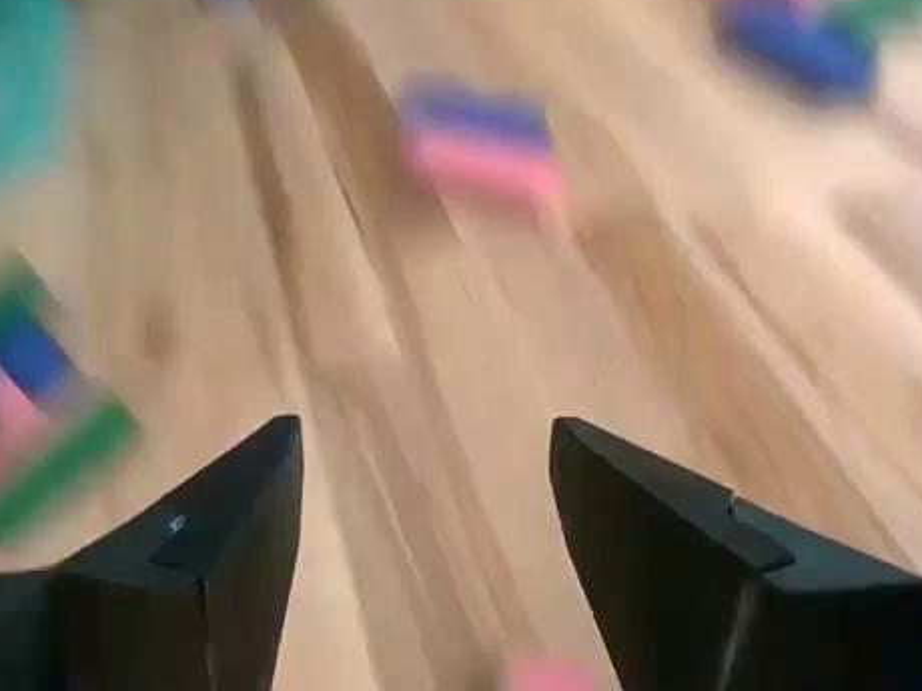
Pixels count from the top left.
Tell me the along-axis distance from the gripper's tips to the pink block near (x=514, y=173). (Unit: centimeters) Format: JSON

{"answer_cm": 20.8}

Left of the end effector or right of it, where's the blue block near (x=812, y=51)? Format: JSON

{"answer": "right"}

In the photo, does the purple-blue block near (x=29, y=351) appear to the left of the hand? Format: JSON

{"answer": true}

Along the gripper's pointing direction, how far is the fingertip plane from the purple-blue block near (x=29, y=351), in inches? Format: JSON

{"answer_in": 7.6}

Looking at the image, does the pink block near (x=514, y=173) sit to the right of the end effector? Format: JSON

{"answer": true}

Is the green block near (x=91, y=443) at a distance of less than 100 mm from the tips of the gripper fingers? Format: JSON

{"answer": false}

